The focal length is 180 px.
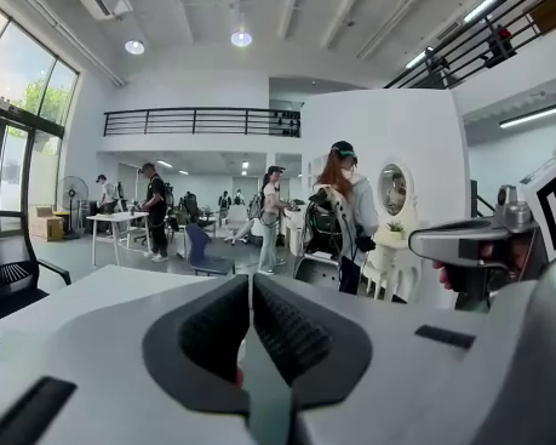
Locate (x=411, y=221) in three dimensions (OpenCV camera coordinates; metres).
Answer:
(1.467, 0.040, 1.869)

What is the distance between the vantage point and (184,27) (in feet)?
10.06

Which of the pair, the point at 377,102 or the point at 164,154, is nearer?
the point at 377,102

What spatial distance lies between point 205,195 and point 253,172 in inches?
88.66

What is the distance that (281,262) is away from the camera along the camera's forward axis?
3.60 meters

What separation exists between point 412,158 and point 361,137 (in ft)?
3.32

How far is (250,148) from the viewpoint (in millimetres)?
4904

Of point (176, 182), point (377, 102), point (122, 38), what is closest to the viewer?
point (377, 102)

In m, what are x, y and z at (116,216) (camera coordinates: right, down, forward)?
(-2.600, 0.020, 2.351)

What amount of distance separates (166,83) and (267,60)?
342.3 cm

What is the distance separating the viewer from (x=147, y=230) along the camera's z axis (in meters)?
3.17

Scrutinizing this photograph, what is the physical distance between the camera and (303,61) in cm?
468.4

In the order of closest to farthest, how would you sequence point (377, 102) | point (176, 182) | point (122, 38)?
point (377, 102)
point (122, 38)
point (176, 182)

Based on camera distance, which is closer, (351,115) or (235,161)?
(351,115)

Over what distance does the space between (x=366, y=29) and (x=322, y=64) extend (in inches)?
75.34

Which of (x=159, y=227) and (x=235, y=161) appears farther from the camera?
(x=235, y=161)

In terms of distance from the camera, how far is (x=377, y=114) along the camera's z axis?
7.196ft

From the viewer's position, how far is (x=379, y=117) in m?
2.16

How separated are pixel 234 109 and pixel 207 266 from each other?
15.325 feet

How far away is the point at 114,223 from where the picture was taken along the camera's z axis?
2.18 m

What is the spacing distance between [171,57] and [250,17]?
9.638 ft

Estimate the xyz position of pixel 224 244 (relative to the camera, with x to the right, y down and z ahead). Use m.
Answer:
(-1.320, 0.575, 4.538)

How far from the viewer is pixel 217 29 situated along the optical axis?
3.46m
